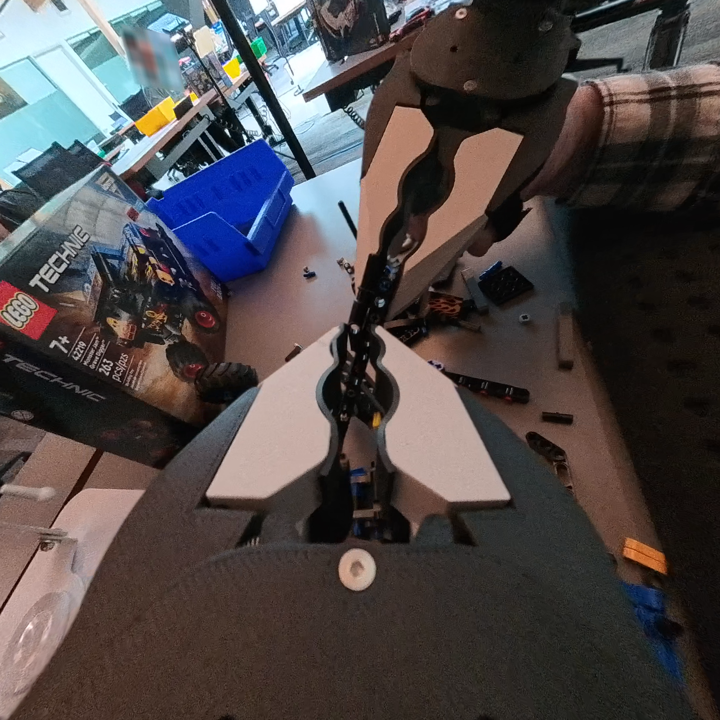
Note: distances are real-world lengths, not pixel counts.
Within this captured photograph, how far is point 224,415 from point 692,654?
0.20 metres

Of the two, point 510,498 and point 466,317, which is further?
point 466,317

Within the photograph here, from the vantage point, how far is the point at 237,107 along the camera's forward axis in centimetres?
259.7

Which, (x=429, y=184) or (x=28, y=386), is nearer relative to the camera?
(x=429, y=184)

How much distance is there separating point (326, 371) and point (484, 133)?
13.6cm

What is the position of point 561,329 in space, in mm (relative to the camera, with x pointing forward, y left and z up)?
(211, -141, 21)

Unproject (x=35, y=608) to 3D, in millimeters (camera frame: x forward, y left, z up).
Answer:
(256, 275, -210)

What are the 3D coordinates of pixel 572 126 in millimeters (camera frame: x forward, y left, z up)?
(188, -132, 146)

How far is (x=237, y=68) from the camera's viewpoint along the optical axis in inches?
109.36

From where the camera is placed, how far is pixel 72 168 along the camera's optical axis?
90.91 inches

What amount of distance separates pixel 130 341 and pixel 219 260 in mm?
229

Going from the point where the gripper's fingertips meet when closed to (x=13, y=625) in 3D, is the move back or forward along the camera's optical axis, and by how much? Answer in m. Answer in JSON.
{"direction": "forward", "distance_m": 0.114}

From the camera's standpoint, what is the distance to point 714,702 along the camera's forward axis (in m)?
0.11

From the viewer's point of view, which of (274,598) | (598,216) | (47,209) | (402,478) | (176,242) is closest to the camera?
(274,598)

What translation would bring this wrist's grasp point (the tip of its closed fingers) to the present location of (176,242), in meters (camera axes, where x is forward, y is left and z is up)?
(0.234, 0.234, 0.135)

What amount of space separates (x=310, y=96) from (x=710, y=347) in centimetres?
166.1

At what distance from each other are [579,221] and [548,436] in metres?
0.18

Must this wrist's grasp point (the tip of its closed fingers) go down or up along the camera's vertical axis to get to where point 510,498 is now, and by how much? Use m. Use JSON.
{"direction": "down", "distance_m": 0.045}

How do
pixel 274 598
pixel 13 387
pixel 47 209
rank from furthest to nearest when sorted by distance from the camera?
1. pixel 47 209
2. pixel 13 387
3. pixel 274 598

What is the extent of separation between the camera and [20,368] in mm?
189

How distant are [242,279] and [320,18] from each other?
159.8cm

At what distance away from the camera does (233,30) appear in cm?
105.1

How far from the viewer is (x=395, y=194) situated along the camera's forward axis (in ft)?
0.47

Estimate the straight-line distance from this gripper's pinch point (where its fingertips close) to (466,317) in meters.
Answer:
0.14

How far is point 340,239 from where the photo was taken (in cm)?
41.4

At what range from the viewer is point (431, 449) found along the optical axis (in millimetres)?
74

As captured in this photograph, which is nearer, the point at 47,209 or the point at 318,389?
the point at 318,389
